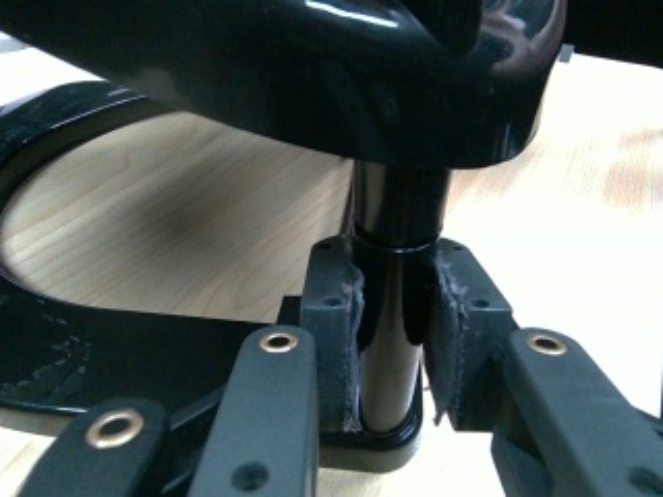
**Question:** Give the depth of the spot at pixel (570, 63) relative to the camera.
1. 25.5cm
2. 54.2cm
3. 79.0cm
4. 37.1cm
**Answer:** 4

**Question:** In terms of distance to the camera, which is greater: the spot at pixel (541, 239) or the spot at pixel (166, 85)?
1. the spot at pixel (541, 239)
2. the spot at pixel (166, 85)
**Answer:** 1

**Question:** I need the actual distance from the spot at pixel (444, 264) to the spot at pixel (444, 477), not the on-screen one.
1. 6.1cm
2. 2.8cm
**Answer:** 1

**Question:** the spot at pixel (593, 179) further than 10cm from cam
1. Yes
2. No
**Answer:** 1

